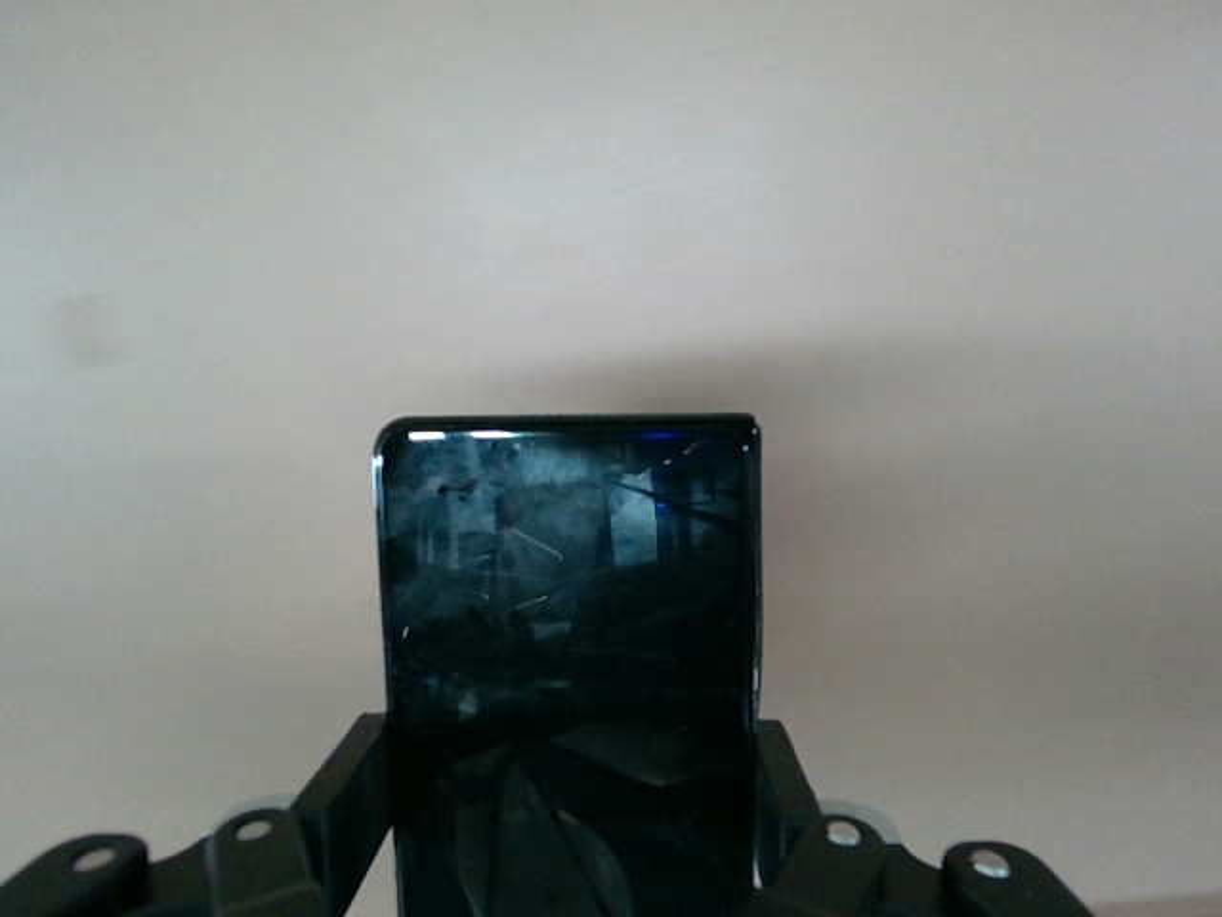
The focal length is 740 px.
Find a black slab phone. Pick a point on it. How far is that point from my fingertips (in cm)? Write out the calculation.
Where the fingertips would meet: at (570, 746), depth: about 16.4 cm
Black slab phone: at (569, 558), depth: about 13.3 cm
Ahead = object depth - fingertip depth = 13.3 - 16.4 = -3.1 cm
Right of the fingertips: about 0.2 cm
Down from the fingertips: about -4.6 cm
Straight-line distance = sqrt(ahead^2 + right^2 + down^2) = sqrt((-3.1)^2 + 0.2^2 + (-4.6)^2) = 5.6 cm
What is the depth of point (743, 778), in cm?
13.5
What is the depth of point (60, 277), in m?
0.31
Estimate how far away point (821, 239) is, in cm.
29.1
